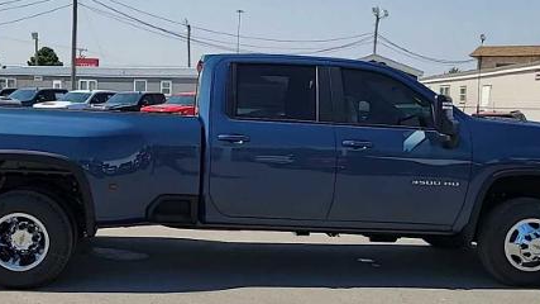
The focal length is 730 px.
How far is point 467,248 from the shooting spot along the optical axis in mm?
8209

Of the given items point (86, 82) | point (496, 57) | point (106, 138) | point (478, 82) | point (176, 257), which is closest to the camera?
point (106, 138)

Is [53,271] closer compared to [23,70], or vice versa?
[53,271]

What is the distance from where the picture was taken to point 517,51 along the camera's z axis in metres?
71.9

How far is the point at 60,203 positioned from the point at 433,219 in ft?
10.5

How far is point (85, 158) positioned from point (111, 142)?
9.8 inches

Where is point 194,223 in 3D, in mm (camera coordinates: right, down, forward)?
(-648, 610, 6198)

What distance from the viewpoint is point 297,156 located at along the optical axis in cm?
614

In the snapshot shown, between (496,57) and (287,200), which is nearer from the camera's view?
(287,200)

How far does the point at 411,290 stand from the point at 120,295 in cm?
251

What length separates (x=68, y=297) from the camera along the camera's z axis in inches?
229

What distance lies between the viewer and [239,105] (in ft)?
20.6

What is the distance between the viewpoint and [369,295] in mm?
6166

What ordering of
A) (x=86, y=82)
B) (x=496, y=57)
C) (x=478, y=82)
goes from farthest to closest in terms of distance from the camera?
(x=496, y=57), (x=86, y=82), (x=478, y=82)

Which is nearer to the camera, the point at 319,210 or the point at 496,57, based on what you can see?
the point at 319,210

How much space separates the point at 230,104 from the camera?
6.25 meters

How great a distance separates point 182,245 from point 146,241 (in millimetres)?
454

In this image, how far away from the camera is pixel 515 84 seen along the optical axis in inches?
1477

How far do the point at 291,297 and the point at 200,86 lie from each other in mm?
1973

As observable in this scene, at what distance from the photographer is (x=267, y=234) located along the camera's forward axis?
346 inches

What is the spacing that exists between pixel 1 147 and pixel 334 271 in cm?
323

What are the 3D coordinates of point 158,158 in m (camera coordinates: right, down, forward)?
(-0.92, 0.06, 5.98)

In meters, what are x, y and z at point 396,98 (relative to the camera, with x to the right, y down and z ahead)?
(1.11, -0.47, 6.47)
